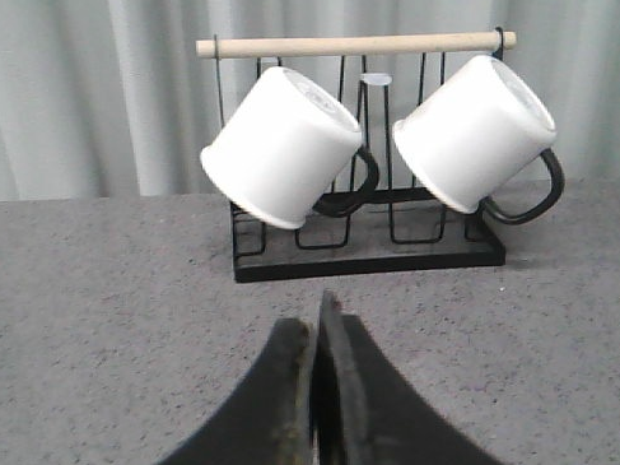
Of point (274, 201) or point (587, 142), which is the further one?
point (587, 142)

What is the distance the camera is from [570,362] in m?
0.420

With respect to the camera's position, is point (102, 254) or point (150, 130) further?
point (150, 130)

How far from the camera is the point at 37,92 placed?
0.588 m

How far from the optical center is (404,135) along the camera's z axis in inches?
18.66

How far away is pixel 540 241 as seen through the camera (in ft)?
1.830

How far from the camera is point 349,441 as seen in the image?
77 mm

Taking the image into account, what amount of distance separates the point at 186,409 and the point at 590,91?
0.530m

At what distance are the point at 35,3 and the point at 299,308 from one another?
359 millimetres

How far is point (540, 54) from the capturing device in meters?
0.643

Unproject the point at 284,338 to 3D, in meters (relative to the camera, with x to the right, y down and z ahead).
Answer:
(-0.004, 0.019, 0.110)

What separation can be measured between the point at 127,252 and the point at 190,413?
206 millimetres

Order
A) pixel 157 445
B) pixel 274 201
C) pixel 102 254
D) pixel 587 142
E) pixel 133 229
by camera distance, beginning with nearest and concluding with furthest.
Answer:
pixel 157 445 < pixel 274 201 < pixel 102 254 < pixel 133 229 < pixel 587 142

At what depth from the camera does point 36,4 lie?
1.815ft

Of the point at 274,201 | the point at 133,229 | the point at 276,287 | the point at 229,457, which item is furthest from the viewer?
the point at 133,229

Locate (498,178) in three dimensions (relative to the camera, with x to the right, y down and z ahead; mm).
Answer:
(141, -40, 467)

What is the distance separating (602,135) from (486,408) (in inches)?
16.93

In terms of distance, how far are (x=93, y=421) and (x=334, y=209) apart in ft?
0.761

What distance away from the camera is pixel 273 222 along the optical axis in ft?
1.474

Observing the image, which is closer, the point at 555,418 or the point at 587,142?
the point at 555,418

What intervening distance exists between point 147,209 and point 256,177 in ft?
0.734

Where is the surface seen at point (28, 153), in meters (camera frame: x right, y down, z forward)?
(-0.276, -0.078, 0.617)

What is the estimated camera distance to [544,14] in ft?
2.045
